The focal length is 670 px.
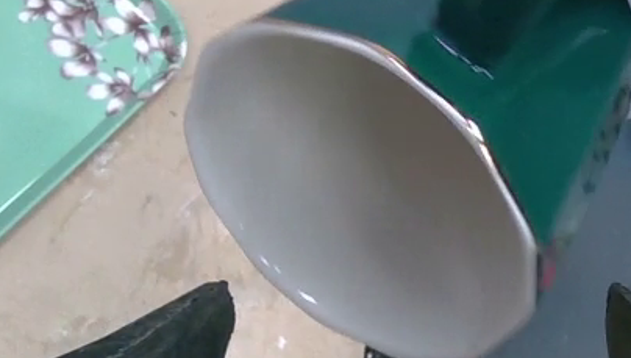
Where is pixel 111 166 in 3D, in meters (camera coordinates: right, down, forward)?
(-0.134, -0.008, 0.493)

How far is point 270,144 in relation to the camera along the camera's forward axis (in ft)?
0.43

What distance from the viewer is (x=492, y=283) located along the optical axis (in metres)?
0.12

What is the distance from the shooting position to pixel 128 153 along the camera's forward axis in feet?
1.65

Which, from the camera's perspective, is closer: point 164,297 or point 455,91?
point 455,91

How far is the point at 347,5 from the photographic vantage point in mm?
116

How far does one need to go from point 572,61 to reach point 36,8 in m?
0.46

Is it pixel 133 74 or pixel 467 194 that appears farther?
pixel 133 74

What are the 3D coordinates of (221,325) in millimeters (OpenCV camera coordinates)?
(-18, 30, 144)

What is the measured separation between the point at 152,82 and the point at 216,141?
0.40m

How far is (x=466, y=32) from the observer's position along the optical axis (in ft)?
0.36

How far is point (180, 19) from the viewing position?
0.55 meters

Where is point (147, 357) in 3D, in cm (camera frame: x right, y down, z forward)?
(-2.5, 2.7, 11.0)

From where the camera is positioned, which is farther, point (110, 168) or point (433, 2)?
point (110, 168)

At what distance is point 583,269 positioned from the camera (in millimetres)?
689

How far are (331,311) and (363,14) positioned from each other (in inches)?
2.40

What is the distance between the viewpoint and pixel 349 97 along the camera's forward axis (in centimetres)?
11.5

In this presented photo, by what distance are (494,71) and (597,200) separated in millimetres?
695

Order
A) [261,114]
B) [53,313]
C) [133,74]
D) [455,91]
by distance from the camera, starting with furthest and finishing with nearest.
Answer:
[133,74] → [53,313] → [261,114] → [455,91]

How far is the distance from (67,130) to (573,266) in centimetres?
49.4

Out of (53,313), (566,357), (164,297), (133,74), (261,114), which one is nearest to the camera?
(261,114)

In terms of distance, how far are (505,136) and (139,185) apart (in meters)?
0.42

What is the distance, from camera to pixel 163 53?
1.760 feet
